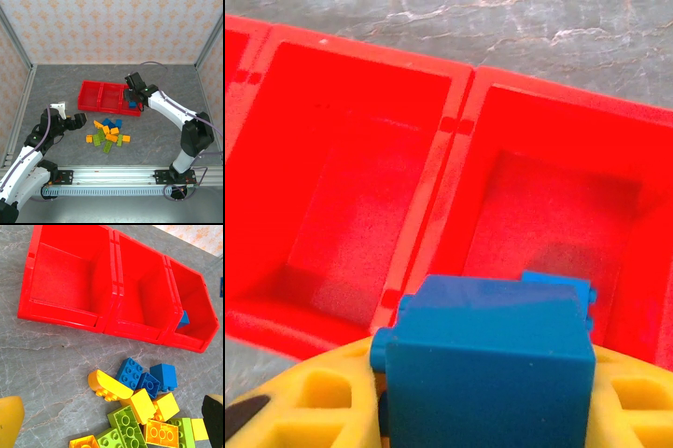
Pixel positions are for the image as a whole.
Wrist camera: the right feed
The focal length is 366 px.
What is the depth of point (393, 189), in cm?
25.8
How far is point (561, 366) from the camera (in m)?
0.065
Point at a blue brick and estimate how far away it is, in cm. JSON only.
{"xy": [487, 358], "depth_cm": 6.5}
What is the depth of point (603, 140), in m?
0.199
